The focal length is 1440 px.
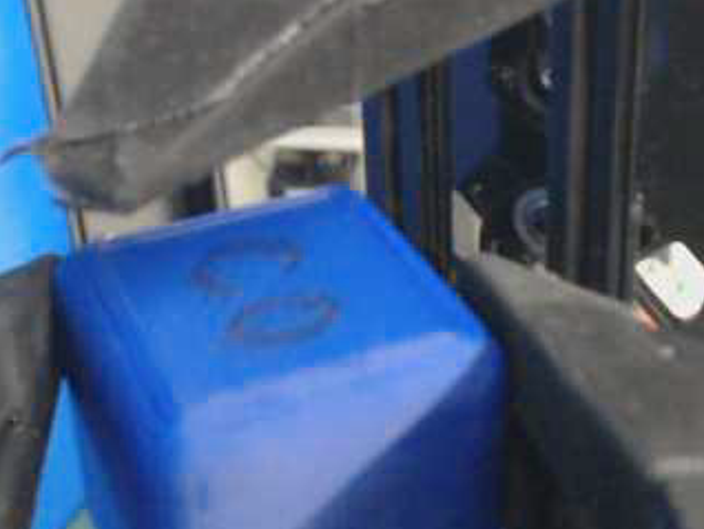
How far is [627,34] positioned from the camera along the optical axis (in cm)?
19.8

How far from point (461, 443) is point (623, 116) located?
7.8 cm

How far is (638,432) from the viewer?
10.3 centimetres

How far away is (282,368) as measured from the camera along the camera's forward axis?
133 millimetres

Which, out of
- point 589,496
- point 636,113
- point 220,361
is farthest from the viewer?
point 636,113

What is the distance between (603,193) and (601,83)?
0.053 ft

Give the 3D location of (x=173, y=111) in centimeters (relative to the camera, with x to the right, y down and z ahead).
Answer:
(-1.6, -1.4, 13.0)

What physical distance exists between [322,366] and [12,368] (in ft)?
0.098

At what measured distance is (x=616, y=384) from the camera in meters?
0.113

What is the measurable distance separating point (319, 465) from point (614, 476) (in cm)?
3.6

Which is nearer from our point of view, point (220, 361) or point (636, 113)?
point (220, 361)

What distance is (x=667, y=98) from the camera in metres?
0.215

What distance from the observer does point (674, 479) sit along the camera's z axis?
0.311 ft

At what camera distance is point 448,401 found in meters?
0.138

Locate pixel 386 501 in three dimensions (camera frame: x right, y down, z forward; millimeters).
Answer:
(3, 23, 140)

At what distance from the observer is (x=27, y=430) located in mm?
144

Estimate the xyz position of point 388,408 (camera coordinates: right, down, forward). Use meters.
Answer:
(0.003, 0.013, 0.135)

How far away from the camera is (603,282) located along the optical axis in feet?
0.700

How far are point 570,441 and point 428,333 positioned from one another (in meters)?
0.024

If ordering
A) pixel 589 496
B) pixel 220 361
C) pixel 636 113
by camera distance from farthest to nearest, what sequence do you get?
pixel 636 113 > pixel 220 361 > pixel 589 496

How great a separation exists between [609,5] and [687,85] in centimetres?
2.3

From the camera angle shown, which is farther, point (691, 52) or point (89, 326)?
point (691, 52)

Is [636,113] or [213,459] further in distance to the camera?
[636,113]
